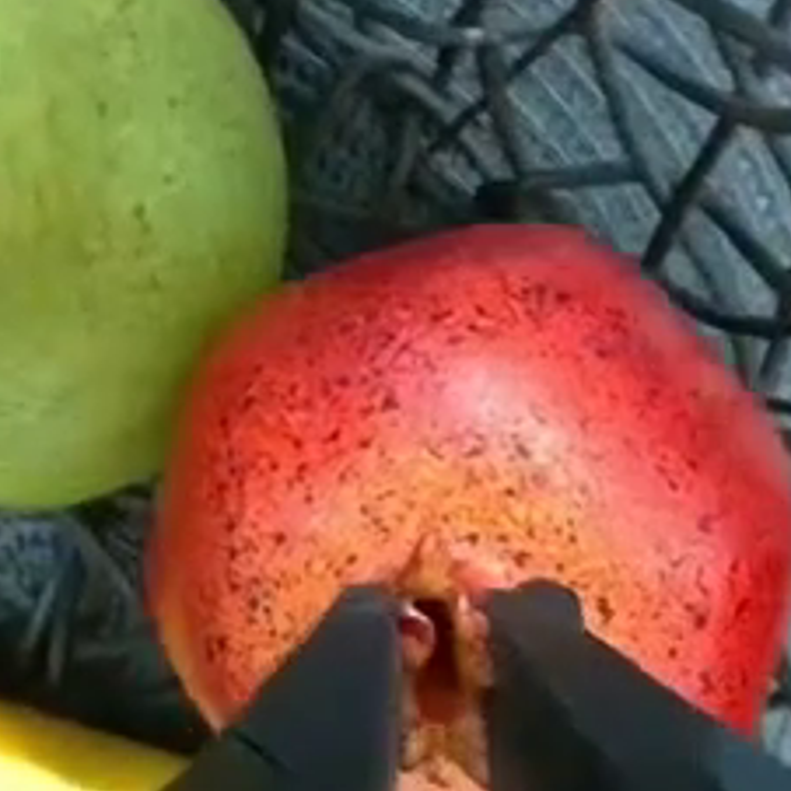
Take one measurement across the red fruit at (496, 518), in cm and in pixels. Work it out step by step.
Physical size ≈ 6.7 cm
Endpoints: (187, 684), (740, 389)
Size in the image = √((740 - 187)² + (684 - 389)²) = 627 px
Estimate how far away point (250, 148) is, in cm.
14.2
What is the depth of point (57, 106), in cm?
11.8
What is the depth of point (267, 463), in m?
0.12
